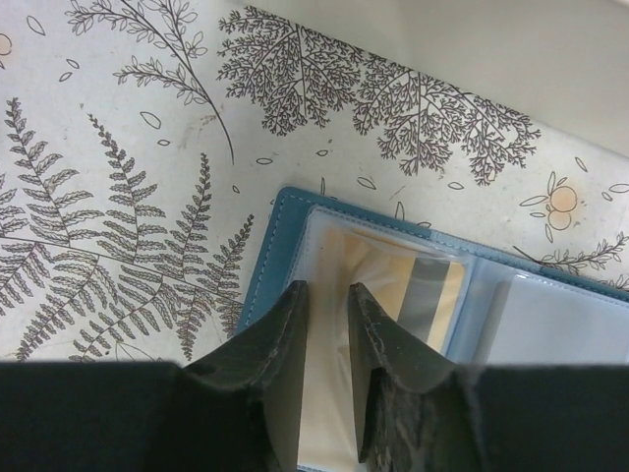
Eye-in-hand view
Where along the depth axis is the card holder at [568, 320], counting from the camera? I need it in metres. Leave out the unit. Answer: 0.155
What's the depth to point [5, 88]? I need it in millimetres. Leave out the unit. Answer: 157
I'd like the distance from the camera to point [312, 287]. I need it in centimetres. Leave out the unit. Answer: 15.6
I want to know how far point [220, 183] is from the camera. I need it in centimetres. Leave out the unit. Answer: 15.8
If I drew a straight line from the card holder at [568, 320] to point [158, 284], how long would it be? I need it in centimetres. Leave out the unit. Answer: 15.5
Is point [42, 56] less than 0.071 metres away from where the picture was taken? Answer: no
